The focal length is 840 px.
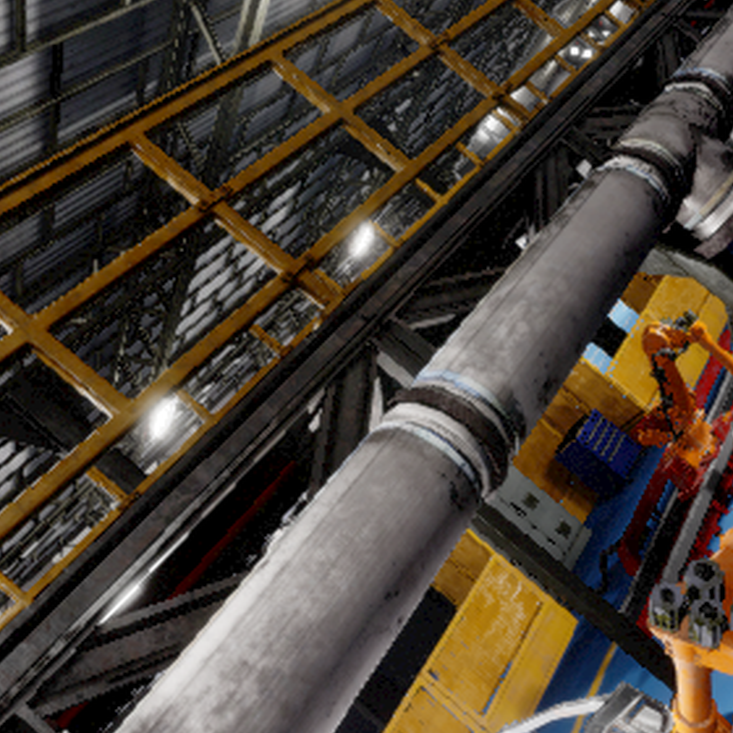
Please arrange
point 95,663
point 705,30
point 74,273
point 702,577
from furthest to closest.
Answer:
point 74,273
point 705,30
point 702,577
point 95,663

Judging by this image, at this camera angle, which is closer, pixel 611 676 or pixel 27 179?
pixel 27 179

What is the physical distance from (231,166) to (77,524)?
49.3 feet

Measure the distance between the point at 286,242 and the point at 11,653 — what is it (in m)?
20.6

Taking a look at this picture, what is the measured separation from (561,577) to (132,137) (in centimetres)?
579

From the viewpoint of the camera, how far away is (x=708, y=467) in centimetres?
1017

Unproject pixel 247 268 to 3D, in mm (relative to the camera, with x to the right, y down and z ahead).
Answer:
(-2876, -2561, 21304)

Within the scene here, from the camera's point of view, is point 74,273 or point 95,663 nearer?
point 95,663

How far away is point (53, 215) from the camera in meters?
11.8

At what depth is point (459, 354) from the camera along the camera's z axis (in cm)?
323

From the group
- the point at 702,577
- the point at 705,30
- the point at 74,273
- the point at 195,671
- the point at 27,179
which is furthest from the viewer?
the point at 74,273

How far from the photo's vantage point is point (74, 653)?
2.84m

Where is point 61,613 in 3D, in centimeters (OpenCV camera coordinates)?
(-95, 77, 288)

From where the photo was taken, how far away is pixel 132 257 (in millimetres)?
3608

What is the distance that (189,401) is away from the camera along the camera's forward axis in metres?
7.73

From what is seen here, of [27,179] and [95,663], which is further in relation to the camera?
[27,179]

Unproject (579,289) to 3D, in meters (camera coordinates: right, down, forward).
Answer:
(0.93, -0.34, 3.51)

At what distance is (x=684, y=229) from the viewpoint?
4.76 metres

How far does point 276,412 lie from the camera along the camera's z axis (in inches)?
135

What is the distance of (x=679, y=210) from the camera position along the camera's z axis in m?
4.19

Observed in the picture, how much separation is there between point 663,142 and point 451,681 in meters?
8.43

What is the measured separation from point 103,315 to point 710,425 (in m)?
8.89

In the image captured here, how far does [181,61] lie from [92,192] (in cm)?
239
